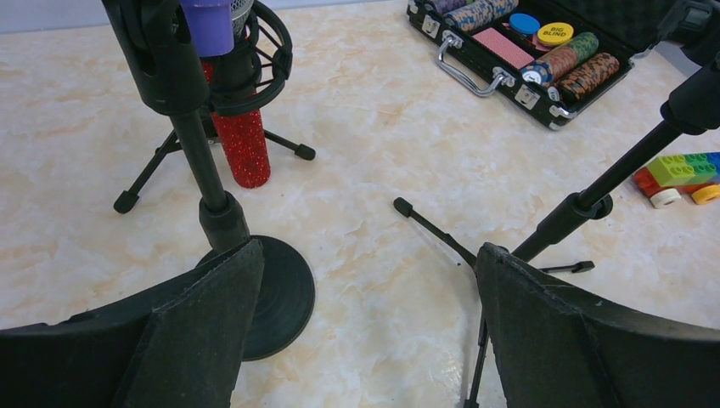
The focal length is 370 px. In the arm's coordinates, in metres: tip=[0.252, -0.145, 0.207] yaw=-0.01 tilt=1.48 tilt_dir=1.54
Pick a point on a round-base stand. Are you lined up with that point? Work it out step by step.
Round-base stand: pixel (286, 297)
Where the gripper would land if lowered straight down: (336, 359)
Error right in the image ~ -0.045 m
Error up in the image ~ 0.046 m
Image right, in the arm's axes = (cos(yaw), sin(yaw)) = (cos(-0.01), sin(-0.01)) = (1.000, -0.010)
Image up, in the arm's axes = (-sin(yaw), cos(yaw)) = (0.010, 1.000)
Move = error right * image right + error up * image up = -0.045 * (1.000, -0.010) + 0.046 * (0.010, 1.000) = (-0.045, 0.046) m
Target = tip + move = (0.252, -0.145) + (-0.045, 0.046) = (0.207, -0.099) m
Distance to move = sqrt((-0.045)**2 + 0.046**2) = 0.064 m
Lined up (within 0.02 m)? 0.064 >= 0.02, so no
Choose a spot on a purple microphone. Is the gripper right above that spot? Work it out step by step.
Purple microphone: pixel (208, 17)
Where the gripper would land if lowered straight down: (336, 359)
Error right in the image ~ -0.069 m
Error up in the image ~ 0.074 m
Image right, in the arm's axes = (cos(yaw), sin(yaw)) = (cos(-0.01), sin(-0.01)) = (1.000, -0.010)
Image up, in the arm's axes = (-sin(yaw), cos(yaw)) = (0.010, 1.000)
Move = error right * image right + error up * image up = -0.069 * (1.000, -0.010) + 0.074 * (0.010, 1.000) = (-0.068, 0.075) m
Target = tip + move = (0.252, -0.145) + (-0.068, 0.075) = (0.184, -0.070) m
Distance to move = sqrt((-0.068)**2 + 0.075**2) = 0.101 m
Lined up (within 0.02 m)? 0.101 >= 0.02, so no
